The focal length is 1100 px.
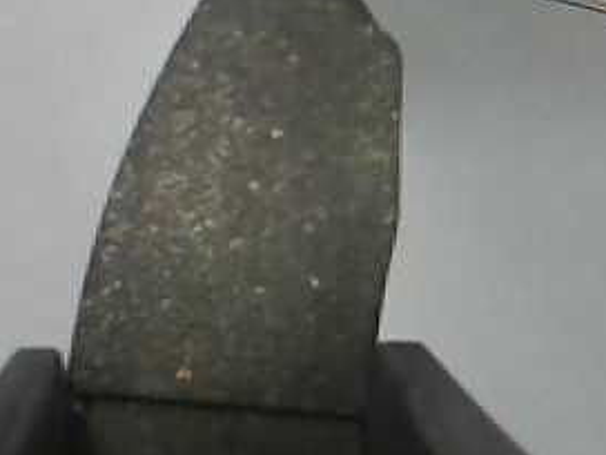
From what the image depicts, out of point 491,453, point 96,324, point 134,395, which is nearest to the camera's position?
point 491,453

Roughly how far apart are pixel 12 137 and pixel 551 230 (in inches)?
38.88

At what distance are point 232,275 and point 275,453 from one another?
6.75 inches

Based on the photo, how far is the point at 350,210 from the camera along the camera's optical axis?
0.254 meters

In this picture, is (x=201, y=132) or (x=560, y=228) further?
(x=560, y=228)

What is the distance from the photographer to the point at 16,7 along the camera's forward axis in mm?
2358

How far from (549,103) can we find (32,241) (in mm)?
1249

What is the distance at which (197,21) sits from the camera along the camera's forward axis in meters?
0.202

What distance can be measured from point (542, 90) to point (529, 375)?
982 mm

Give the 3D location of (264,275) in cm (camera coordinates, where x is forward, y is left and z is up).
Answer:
(29.7, 1.1, -1.3)

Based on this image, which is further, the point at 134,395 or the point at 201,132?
the point at 201,132

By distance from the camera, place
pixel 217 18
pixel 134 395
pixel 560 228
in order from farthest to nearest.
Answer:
1. pixel 560 228
2. pixel 217 18
3. pixel 134 395

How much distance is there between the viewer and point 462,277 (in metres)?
1.864

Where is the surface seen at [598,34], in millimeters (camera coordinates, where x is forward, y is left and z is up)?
(2812, -741, 488)

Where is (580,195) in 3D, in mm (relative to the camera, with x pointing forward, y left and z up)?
(2152, -527, 64)

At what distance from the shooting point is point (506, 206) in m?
2.073

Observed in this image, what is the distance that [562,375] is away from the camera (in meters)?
1.705

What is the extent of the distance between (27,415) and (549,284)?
1839mm

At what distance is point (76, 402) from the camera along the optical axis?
12.3 cm

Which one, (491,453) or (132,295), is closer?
(491,453)

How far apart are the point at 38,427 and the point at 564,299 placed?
5.954 ft

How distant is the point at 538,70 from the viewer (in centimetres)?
258.1

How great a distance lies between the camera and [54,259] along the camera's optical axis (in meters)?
1.686
